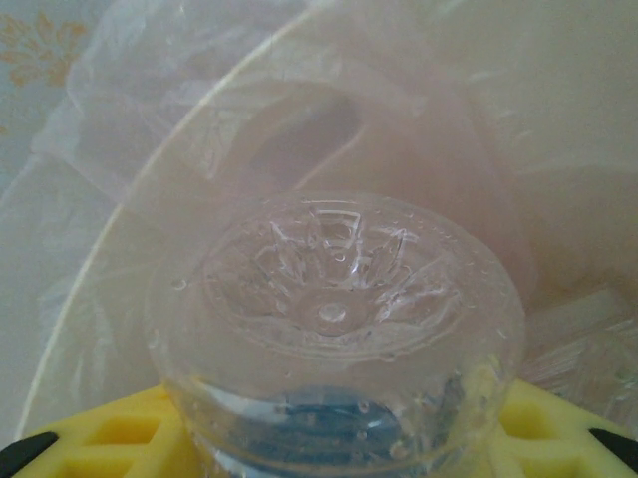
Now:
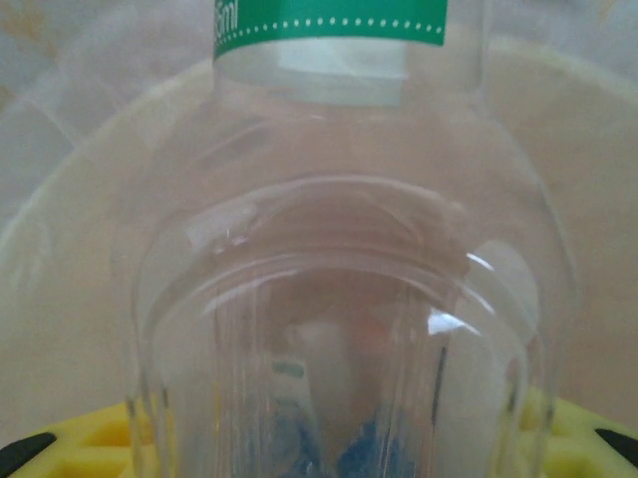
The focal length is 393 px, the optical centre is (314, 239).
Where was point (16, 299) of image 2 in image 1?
[83, 409]
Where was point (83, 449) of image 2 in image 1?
on the gripper
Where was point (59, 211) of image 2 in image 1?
[115, 286]
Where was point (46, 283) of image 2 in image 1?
[117, 378]
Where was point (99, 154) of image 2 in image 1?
[149, 202]
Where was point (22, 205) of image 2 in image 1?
[67, 289]
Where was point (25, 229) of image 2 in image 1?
[77, 318]
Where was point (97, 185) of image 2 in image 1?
[155, 242]
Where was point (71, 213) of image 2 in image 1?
[131, 284]
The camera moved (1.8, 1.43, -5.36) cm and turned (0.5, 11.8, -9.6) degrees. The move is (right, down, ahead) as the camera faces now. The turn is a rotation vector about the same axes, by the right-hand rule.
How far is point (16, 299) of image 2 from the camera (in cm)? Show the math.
Same point in image 1: (83, 409)
Lens distortion: small
With the camera's turn undone = (83, 409) rotated by (-0.5, -11.8, 9.6) degrees = (-76, 387)
Shift in x = -76 - 16 = -92 px
Pixels from centre = -76 - 314 = -390 px
Depth = (focal length * move right - pixels from centre * move ahead) / shift = (393 * 1.8 - (-390) * (-5.36)) / (-92) = (707.4 - 2090.4) / (-92) = -1383 / (-92) = 15.0 cm
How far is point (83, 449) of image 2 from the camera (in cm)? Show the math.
Same point in image 1: it moves with the camera, so can't triangulate
Estimated depth: about 6.0 cm
